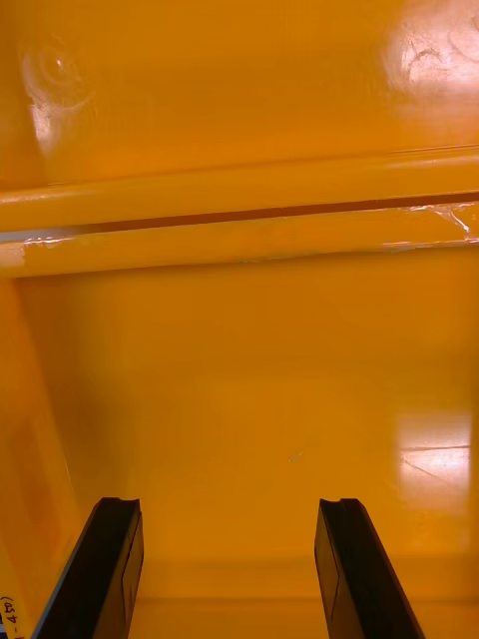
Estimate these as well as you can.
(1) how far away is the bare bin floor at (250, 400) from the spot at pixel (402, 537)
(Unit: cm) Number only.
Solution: 15
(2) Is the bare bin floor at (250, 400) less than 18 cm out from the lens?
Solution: no
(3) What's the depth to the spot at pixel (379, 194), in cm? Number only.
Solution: 14
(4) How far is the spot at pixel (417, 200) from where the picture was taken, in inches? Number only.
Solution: 6
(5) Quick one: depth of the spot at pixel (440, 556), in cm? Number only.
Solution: 27
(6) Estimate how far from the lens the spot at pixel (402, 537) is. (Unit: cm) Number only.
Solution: 27
